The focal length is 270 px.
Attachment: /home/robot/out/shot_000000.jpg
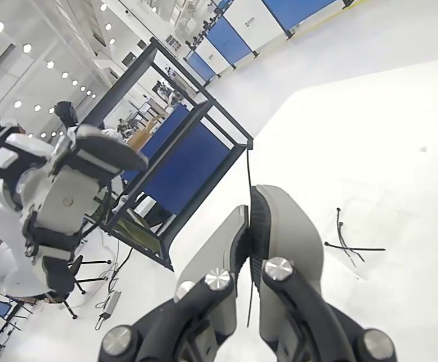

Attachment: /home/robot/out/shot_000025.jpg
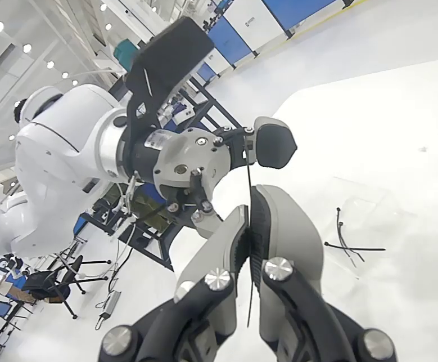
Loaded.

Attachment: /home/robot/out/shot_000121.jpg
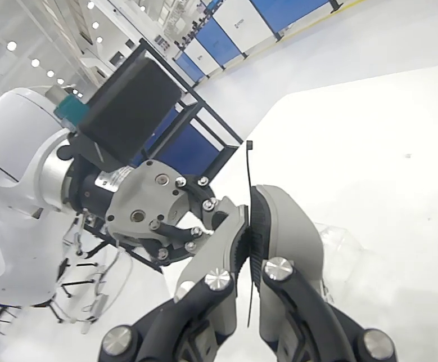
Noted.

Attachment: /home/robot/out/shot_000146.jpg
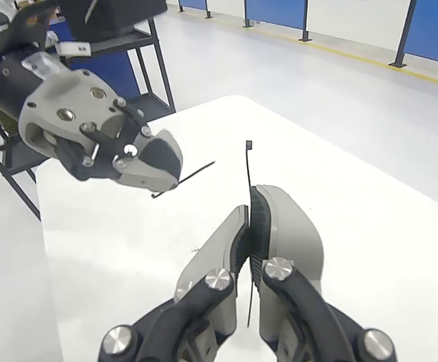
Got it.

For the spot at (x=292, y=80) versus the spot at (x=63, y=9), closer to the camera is the spot at (x=63, y=9).
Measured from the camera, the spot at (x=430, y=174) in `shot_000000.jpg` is 1 foot away.
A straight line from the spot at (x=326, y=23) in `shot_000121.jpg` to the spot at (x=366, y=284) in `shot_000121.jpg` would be 13 feet long.
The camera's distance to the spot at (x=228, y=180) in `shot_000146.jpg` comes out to 2 feet.
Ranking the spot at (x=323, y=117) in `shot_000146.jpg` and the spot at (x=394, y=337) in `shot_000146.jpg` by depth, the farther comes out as the spot at (x=323, y=117) in `shot_000146.jpg`.
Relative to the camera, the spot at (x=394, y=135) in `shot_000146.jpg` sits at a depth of 6 feet.
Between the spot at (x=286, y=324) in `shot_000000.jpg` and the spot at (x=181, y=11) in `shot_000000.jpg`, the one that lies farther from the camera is the spot at (x=181, y=11) in `shot_000000.jpg`.
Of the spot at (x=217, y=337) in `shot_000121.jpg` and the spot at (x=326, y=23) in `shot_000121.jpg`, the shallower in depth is the spot at (x=217, y=337) in `shot_000121.jpg`.
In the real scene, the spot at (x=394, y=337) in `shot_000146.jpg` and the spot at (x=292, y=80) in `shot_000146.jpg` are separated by 9 feet, point to point.
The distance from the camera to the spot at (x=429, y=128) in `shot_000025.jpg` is 1 foot.
